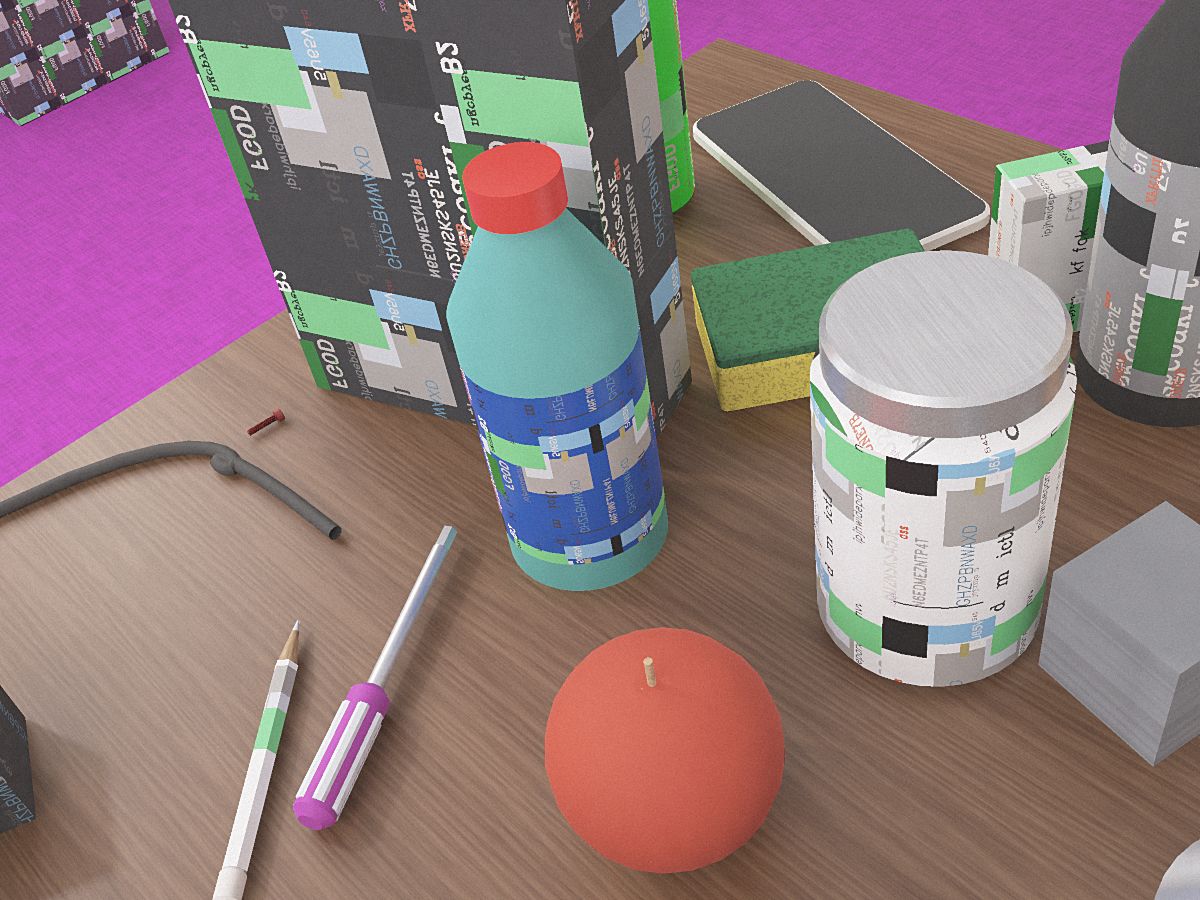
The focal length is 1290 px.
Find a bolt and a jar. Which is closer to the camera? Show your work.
Bolt: at (271, 419), depth ≈ 56.4 cm
Jar: at (938, 462), depth ≈ 34.8 cm
Compare the depths: 34.8 < 56.4
Answer: jar
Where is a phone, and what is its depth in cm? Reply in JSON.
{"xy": [836, 169], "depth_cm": 63.4}
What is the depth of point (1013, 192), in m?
0.495
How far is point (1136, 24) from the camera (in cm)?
199.3
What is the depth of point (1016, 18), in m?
2.058
